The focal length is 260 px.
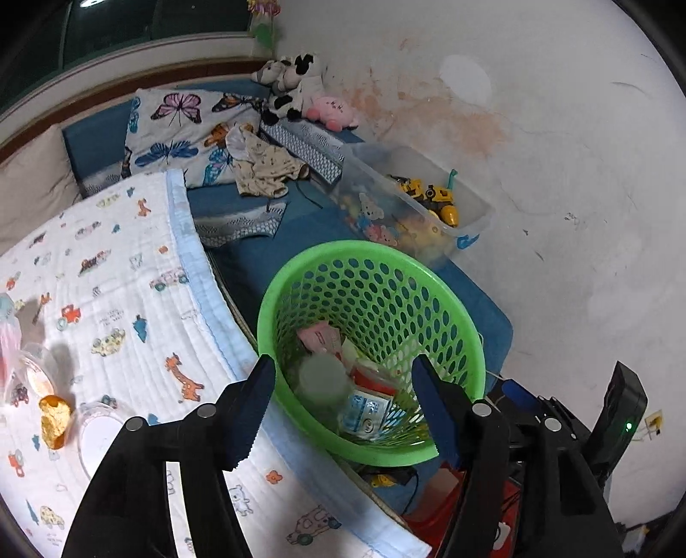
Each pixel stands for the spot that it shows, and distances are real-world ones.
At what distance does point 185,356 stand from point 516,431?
25.2cm

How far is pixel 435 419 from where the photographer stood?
8.5 centimetres

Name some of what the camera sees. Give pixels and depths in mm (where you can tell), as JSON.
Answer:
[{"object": "orange scrap", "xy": [54, 419]}, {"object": "pink bag", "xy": [7, 339]}, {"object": "patterned blanket", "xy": [129, 301], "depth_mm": 223}, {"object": "yellow-green label", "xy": [349, 352], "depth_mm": 442}, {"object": "green perforated basket", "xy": [369, 251], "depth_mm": 349}]

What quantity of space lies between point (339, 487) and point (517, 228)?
823mm

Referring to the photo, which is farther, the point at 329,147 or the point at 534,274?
the point at 329,147

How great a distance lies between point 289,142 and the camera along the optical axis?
3.121 feet

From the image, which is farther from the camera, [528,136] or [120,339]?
[528,136]

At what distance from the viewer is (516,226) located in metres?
0.675

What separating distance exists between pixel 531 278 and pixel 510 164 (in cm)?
36.5

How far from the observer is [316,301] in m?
0.384

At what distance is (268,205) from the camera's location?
80.7cm

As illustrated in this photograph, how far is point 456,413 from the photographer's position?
75mm

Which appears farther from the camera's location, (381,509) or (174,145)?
(174,145)

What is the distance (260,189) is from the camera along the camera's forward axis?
0.848 m

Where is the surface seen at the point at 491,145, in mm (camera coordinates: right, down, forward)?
(453, -446, 618)

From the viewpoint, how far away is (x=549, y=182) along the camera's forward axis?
0.532 m

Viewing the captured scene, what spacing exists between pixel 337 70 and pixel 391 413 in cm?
127.2

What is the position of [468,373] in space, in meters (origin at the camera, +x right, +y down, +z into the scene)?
(0.157, 0.101, 0.293)
